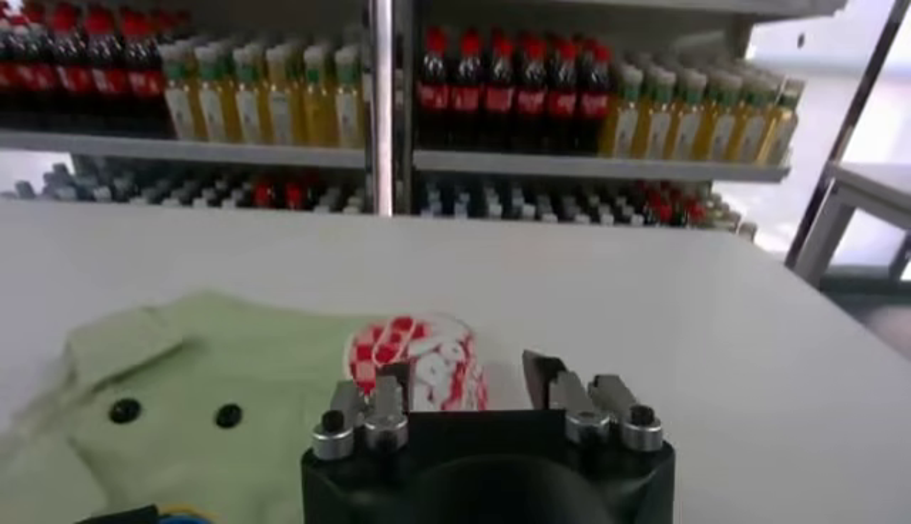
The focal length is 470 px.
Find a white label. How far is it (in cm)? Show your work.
Location: (209, 100)
Opposite edges: (208, 90), (218, 142)
Span in the image = sqrt((218 - 208)^2 + (142 - 90)^2) = 53 px
Real span ≈ 10.8 cm
Distance from the camera = focal length * real span / span in the image = 470 * 10.8 / 53 = 95.8 cm
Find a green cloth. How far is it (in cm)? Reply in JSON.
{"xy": [194, 355], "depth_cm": 33.7}
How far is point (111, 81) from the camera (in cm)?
99.0
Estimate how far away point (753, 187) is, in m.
1.64
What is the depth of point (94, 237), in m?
0.48
